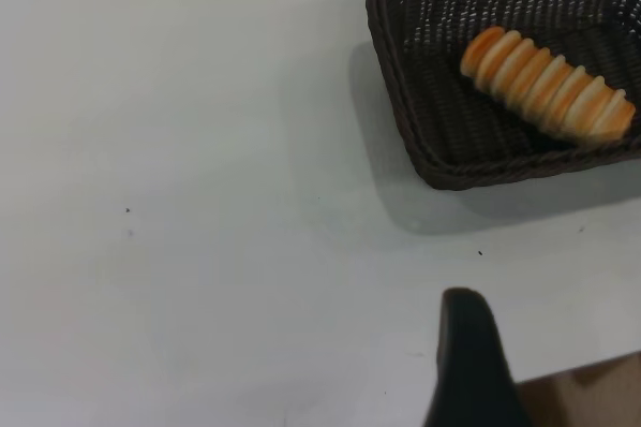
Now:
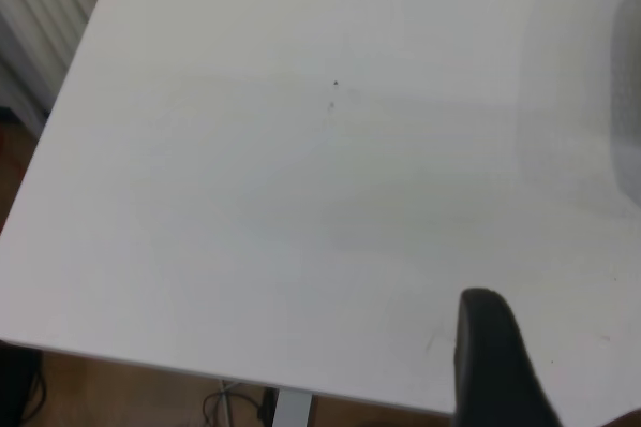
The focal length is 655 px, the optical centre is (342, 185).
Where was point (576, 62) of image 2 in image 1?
[329, 123]
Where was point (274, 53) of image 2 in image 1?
[54, 197]
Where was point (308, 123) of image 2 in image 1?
[110, 257]
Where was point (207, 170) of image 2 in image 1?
[25, 338]
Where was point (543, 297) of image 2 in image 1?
[363, 340]
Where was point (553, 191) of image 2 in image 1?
[344, 244]
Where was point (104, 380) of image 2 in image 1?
out of view
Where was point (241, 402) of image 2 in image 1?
out of view
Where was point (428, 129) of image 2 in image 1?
[223, 224]
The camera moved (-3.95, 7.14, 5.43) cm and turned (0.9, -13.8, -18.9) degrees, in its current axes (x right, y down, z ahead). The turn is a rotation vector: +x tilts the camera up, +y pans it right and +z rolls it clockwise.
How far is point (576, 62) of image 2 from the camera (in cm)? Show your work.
Same point in image 1: (329, 123)
Lens distortion: small
Corrected for the turn = (329, 123) rotated by (-0.9, 13.8, 18.9) degrees = (506, 157)
Shift in y = 157 − 62 = 95 px
Pixels from centre = 157 − 185 = -28 px
Depth = (focal length × move down − pixels from centre × move ahead) / shift = (655 × 7.14 − (-28) × 5.43) / 95 = (4676.7 − (-152.04)) / 95 = 4828.74 / 95 = 50.8 cm
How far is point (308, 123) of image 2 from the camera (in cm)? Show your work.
Same point in image 1: (110, 257)
Lens distortion: small
Corrected for the turn = (110, 257) rotated by (-0.9, 13.8, 18.9) degrees = (262, 213)
Shift in y = 213 − 123 = 90 px
Pixels from centre = 213 − 185 = 28 px
Depth = (focal length × move down − pixels from centre × move ahead) / shift = (655 × 7.14 − 28 × 5.43) / 90 = (4676.7 − 152.04) / 90 = 4524.66 / 90 = 50.3 cm
